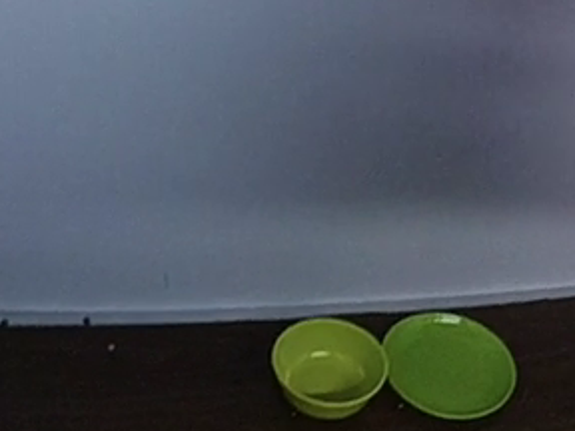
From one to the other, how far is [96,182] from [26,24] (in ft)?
0.571

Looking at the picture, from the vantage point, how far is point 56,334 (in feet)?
2.303

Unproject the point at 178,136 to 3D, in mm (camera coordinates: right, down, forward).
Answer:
(-104, -75, 635)

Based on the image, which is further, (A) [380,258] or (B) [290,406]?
(A) [380,258]

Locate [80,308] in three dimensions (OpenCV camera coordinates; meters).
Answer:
(-0.236, 0.106, 0.739)

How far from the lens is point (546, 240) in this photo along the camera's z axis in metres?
0.795

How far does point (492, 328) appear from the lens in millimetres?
770

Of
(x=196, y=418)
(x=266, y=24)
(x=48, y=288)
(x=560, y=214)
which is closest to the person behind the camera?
(x=266, y=24)

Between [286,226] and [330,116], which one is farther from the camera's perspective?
[286,226]

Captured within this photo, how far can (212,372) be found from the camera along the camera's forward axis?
0.687 meters

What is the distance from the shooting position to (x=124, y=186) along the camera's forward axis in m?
0.658

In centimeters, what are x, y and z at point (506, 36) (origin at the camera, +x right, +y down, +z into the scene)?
(21.5, -17.6, 62.2)

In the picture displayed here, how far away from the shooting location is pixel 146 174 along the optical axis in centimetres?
65.5

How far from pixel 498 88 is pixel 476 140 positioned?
0.063 metres

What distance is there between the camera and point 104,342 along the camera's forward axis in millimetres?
702

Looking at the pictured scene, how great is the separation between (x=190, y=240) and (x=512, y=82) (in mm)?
375

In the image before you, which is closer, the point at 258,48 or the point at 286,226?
the point at 258,48

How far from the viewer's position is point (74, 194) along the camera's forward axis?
65.4 cm

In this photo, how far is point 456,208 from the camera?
29.17 inches

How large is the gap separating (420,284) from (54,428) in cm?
45.0

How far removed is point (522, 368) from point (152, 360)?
1.343ft

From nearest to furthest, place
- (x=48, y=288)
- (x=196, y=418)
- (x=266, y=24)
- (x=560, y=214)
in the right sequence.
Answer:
(x=266, y=24) → (x=196, y=418) → (x=48, y=288) → (x=560, y=214)

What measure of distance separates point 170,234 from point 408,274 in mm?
284
